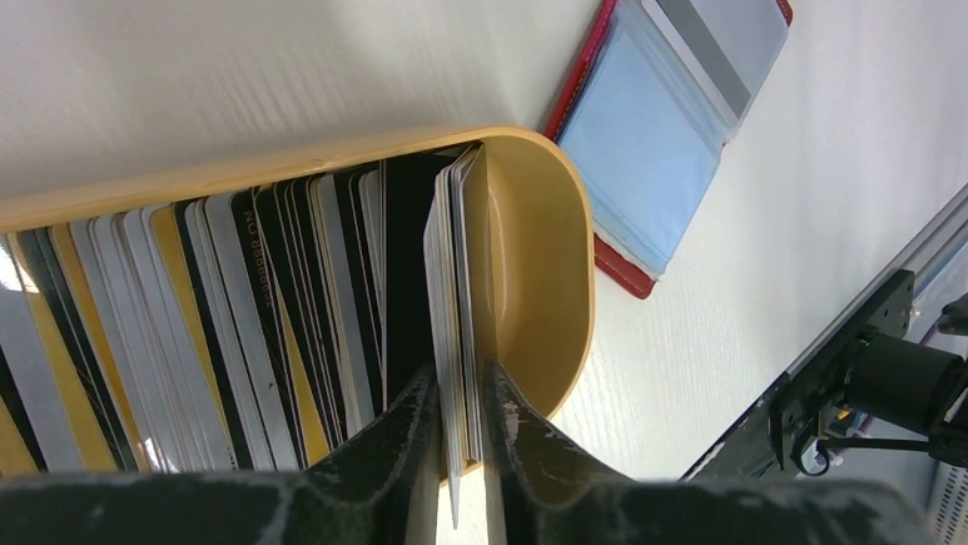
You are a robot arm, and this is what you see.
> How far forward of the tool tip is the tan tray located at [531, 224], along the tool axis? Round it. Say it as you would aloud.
two inches
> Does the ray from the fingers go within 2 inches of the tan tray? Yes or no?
yes
